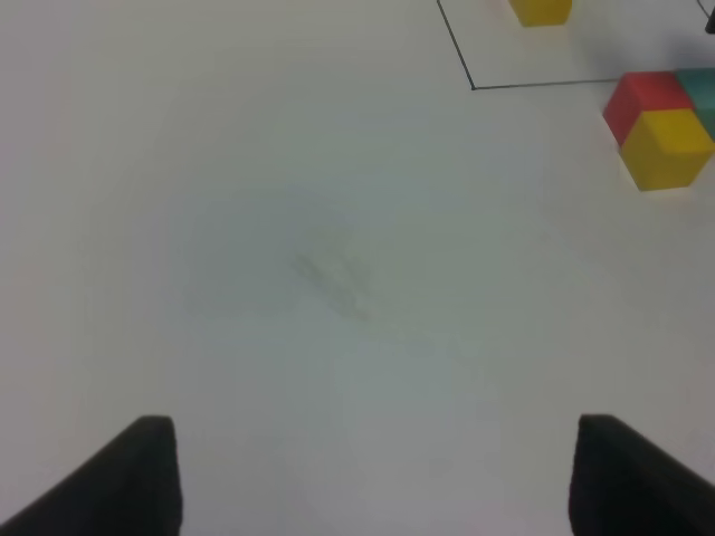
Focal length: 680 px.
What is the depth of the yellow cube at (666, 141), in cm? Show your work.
Physical size: about 4.8 cm
Edge pixels: (665, 111), (670, 187)
Size in pixels = sqrt((670 - 665)^2 + (187 - 111)^2) = 76 px
Depth = focal length * physical size / size in pixels = 680 * 4.8 / 76 = 42.9 cm
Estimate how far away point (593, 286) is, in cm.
39.4
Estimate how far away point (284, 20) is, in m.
0.494
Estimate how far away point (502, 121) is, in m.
0.461
